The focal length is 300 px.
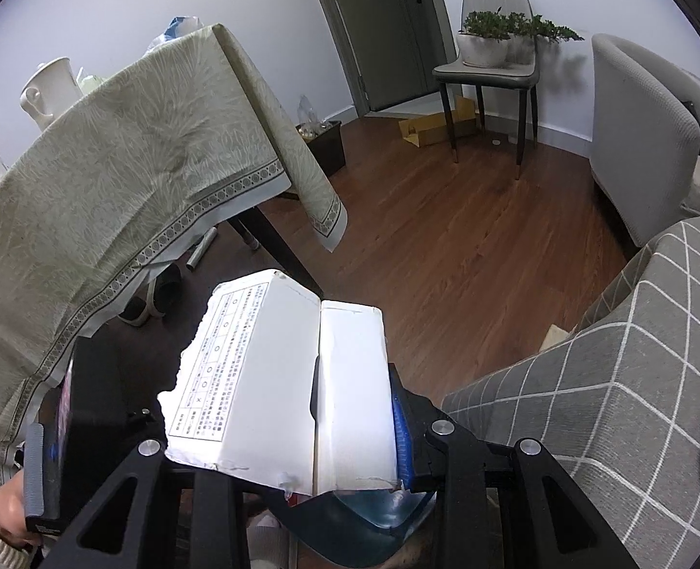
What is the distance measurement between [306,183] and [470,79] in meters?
0.917

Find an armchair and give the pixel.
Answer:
(650, 128)

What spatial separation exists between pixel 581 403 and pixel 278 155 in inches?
17.91

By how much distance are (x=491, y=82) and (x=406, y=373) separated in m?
1.038

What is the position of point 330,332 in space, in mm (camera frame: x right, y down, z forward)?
(-7, 18, 109)

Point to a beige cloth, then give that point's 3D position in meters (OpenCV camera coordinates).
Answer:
(112,171), at (-0.299, -0.147, 0.268)

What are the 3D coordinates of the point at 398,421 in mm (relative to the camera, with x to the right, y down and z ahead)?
(16, 43, 86)

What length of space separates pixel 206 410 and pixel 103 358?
0.327 feet

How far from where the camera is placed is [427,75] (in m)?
2.009

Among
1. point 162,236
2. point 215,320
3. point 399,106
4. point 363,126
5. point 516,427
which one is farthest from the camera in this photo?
point 399,106

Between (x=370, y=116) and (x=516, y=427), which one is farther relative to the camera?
(x=370, y=116)

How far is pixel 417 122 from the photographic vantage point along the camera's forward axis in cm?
146.0

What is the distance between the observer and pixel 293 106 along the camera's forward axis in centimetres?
164.9

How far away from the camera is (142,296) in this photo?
43.74 inches

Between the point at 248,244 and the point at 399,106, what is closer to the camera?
the point at 248,244

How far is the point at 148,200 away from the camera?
32.1 cm

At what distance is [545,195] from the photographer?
928mm

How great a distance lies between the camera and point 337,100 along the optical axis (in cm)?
185.6

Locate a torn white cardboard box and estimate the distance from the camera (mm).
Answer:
(271, 384), 83 mm

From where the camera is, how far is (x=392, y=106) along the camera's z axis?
81.86 inches
